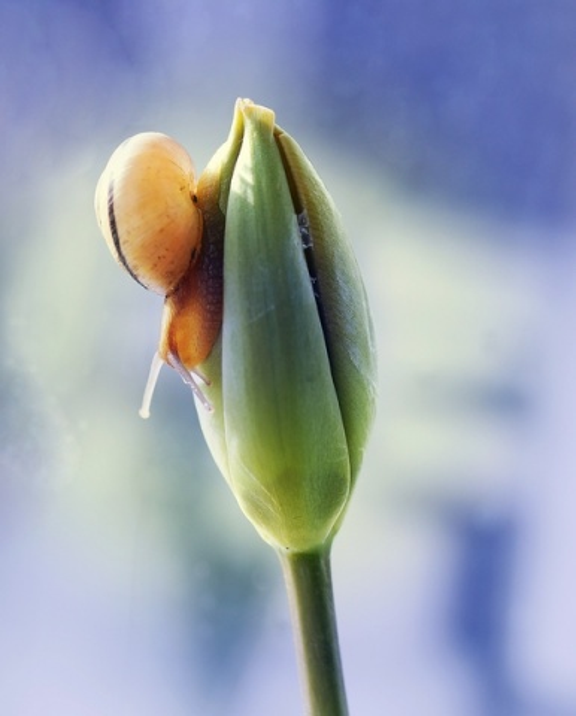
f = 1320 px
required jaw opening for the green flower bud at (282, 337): 1.6 cm.
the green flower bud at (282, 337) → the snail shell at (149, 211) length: 2.0 cm.
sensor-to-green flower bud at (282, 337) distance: 13.5 cm.
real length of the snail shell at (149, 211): 1.7 cm.
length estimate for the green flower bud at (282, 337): 4.7 cm.
